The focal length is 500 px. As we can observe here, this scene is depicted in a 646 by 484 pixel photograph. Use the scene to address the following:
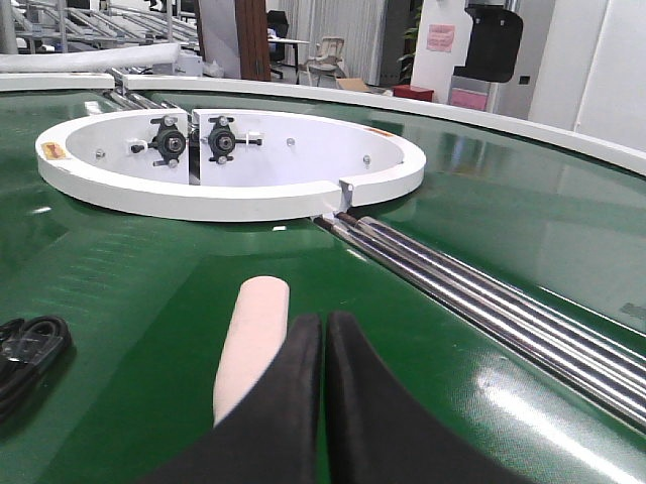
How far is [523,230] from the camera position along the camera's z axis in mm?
703

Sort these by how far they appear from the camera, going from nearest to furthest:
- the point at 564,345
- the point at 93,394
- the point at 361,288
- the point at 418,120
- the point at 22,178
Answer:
the point at 93,394
the point at 564,345
the point at 361,288
the point at 22,178
the point at 418,120

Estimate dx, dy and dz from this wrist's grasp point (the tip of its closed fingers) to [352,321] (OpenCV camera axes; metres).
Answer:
(0.007, -0.009, -0.010)

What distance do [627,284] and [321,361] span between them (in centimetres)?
58.6

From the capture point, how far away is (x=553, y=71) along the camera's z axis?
340.5 cm

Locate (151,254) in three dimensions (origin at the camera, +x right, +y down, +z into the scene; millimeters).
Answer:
(-180, 31, 530)

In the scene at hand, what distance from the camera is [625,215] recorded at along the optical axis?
2.656ft

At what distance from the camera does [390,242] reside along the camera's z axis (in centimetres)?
62.1

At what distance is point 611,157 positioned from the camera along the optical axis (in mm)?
1142

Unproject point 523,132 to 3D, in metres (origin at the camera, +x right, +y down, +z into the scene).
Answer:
(0.546, -0.254, 1.364)

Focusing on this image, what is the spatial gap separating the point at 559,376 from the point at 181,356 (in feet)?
0.976

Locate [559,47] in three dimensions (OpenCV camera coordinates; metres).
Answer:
(1.577, -1.186, 3.340)

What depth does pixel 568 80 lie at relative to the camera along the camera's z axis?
3345mm

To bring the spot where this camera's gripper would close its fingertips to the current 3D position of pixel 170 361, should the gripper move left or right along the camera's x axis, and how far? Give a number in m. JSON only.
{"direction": "left", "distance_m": 0.114}

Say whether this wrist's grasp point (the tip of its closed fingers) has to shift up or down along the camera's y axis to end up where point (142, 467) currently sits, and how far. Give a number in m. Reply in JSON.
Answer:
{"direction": "down", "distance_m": 0.109}

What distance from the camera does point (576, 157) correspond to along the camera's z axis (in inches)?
46.15

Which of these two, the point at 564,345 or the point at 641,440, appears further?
the point at 564,345

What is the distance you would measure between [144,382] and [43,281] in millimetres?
183

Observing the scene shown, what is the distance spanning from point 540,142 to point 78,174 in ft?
3.656

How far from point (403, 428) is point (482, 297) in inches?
18.32

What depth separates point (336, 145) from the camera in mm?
1104

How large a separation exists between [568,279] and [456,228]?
163mm

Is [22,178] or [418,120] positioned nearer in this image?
[22,178]

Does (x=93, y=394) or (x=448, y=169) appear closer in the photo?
(x=93, y=394)

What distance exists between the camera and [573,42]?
10.735 feet

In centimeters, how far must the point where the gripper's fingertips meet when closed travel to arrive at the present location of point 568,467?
27.7

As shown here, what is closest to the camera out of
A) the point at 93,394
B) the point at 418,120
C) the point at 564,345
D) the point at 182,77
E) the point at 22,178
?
the point at 93,394
